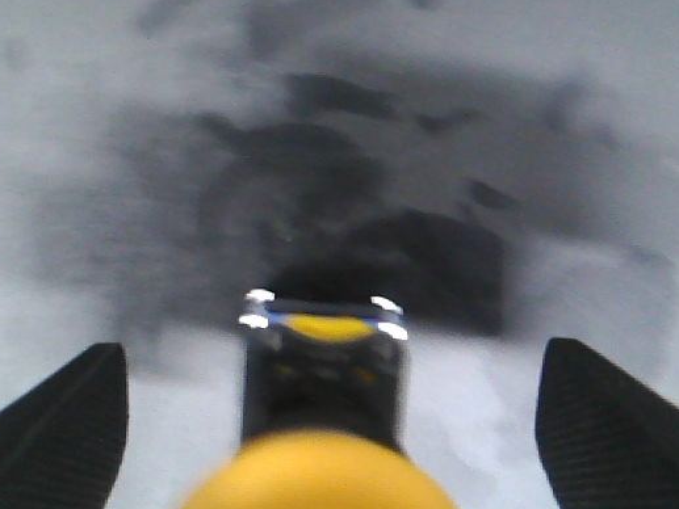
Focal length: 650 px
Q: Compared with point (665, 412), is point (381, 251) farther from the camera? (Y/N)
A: Y
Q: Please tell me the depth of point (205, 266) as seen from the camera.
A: 151 mm
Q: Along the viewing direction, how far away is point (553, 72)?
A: 143 mm
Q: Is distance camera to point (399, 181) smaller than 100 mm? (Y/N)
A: N
